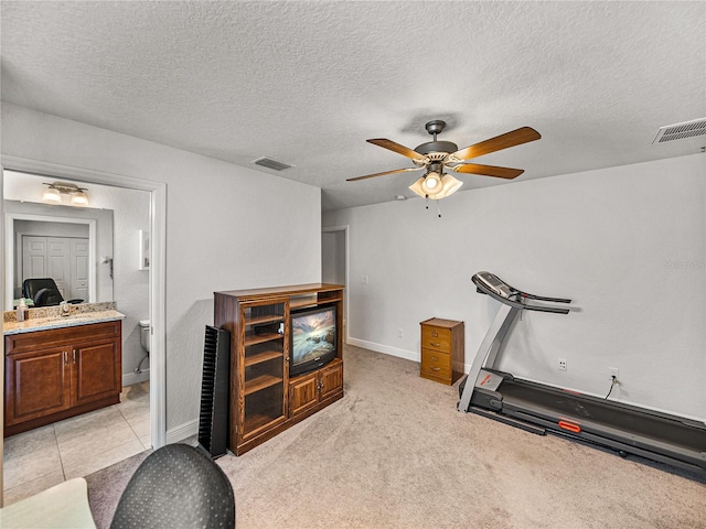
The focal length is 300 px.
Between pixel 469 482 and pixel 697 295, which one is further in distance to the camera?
pixel 697 295

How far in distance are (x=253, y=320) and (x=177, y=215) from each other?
1.07 m

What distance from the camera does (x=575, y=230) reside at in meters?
3.20

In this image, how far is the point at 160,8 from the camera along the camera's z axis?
1.09 metres

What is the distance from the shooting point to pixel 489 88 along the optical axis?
161cm

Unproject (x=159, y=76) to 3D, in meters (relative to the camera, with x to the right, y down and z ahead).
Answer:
(-0.97, -0.95, 1.50)

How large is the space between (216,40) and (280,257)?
89.7 inches

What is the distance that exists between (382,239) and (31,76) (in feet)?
12.9

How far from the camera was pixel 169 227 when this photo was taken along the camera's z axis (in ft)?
7.98

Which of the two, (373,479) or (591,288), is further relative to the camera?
(591,288)

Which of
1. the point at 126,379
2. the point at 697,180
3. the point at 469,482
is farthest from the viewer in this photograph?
the point at 126,379

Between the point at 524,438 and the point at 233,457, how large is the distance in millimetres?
2398

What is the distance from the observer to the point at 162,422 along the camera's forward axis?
2.41 metres

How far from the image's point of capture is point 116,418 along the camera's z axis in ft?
9.34

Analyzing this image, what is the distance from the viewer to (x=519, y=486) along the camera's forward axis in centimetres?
202

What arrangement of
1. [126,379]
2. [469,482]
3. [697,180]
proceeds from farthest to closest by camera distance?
[126,379] → [697,180] → [469,482]

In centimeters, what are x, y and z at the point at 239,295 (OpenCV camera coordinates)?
(-88, 24, 233)

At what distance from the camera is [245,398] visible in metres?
2.44

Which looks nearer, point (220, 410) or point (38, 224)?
point (220, 410)

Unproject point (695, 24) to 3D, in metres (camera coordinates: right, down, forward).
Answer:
(1.33, -0.93, 1.17)

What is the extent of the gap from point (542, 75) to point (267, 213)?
8.39 ft

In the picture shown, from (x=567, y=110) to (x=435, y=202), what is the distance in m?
2.31

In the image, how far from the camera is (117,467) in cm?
218
